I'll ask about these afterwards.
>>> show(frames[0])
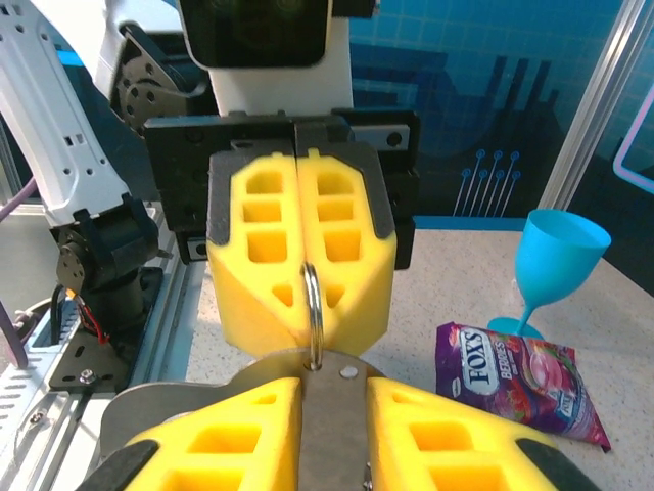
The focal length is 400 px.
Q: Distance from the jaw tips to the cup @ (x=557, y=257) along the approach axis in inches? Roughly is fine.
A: roughly 12 inches
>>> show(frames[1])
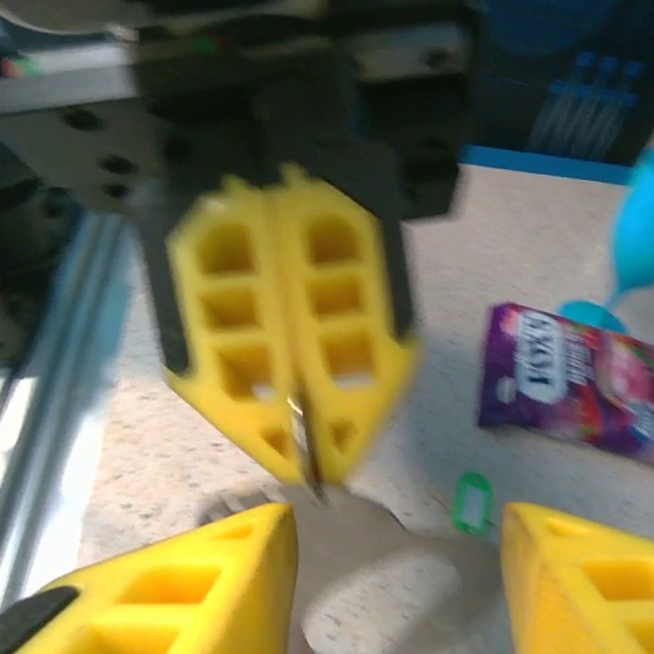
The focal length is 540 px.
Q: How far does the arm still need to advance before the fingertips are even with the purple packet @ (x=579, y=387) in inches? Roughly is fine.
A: roughly 11 inches
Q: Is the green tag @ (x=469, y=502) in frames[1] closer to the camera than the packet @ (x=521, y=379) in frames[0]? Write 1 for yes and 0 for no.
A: 1
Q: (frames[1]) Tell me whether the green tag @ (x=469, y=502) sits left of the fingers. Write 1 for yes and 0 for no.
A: 0
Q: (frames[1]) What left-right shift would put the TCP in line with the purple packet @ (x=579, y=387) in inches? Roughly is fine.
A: right: 6 inches
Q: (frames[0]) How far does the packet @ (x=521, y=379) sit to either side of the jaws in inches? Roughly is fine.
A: right: 8 inches
